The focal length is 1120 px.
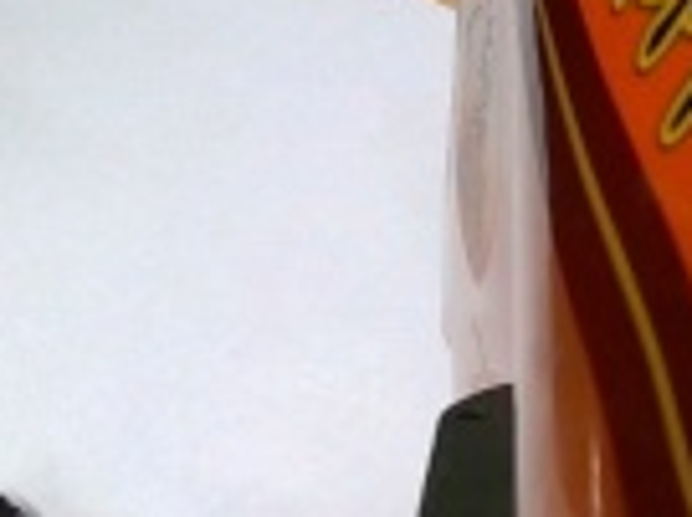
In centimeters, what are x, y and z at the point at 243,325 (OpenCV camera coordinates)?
(-3.5, 2.5, 41.4)

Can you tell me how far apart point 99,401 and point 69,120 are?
0.171 meters

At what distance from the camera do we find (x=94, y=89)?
540 mm

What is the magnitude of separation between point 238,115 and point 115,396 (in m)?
0.160

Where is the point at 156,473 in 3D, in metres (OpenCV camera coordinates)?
(-0.060, 0.070, 0.370)

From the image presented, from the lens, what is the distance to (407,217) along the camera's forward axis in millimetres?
446

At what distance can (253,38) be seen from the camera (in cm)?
55.6

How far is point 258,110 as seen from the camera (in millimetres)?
511

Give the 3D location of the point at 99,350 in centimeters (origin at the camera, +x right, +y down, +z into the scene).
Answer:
(-8.5, 3.4, 41.6)

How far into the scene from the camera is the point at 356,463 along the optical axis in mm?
360

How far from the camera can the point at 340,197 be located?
18.14 inches

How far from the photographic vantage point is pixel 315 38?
0.550 metres

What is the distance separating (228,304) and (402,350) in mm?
70

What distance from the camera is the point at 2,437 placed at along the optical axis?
39.1 centimetres

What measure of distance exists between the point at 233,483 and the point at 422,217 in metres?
0.138

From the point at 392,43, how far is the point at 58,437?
249mm

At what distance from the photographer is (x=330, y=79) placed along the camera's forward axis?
522mm

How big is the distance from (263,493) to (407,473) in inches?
1.79
